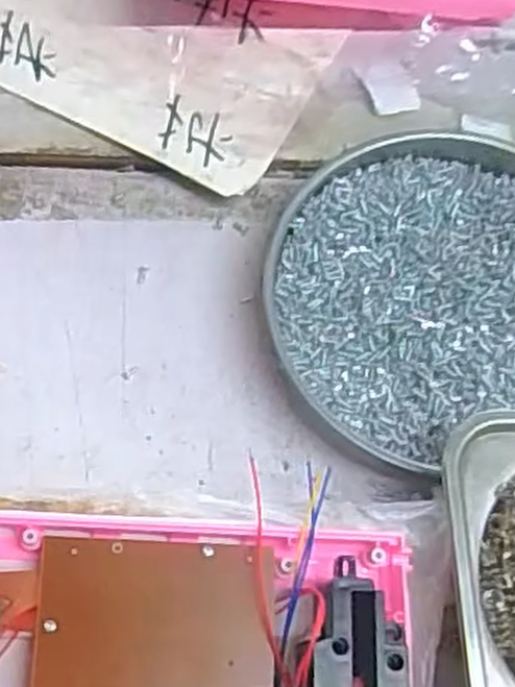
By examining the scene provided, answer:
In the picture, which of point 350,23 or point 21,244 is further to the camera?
point 350,23

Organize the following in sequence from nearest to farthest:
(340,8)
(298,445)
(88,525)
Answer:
(88,525), (298,445), (340,8)

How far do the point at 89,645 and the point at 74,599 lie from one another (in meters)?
0.01

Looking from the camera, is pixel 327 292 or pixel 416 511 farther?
pixel 327 292

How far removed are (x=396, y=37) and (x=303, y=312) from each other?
13.7cm

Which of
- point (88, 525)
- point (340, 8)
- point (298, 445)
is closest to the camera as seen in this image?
point (88, 525)

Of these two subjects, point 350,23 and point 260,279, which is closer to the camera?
point 260,279

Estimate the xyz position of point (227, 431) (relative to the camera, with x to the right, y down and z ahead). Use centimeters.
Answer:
(-1.2, 3.4, 31.4)

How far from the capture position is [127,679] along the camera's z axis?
0.772 ft

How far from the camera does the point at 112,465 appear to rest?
303mm

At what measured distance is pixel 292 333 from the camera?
322mm

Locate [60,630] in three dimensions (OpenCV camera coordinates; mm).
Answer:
(-59, 87, 238)

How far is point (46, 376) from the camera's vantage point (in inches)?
12.33

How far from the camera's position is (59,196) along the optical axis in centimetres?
34.6

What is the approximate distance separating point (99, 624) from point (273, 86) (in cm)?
23.5

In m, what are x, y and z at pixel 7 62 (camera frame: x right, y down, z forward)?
(-0.105, -0.115, 0.359)

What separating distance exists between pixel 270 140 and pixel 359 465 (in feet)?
0.45

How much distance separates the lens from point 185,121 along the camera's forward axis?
1.161 feet

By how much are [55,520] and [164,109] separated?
182 millimetres

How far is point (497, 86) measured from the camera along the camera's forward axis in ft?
1.26

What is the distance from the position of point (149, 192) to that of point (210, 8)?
0.08 meters

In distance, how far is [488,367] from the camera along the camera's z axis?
0.32 meters

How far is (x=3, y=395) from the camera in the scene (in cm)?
30.8
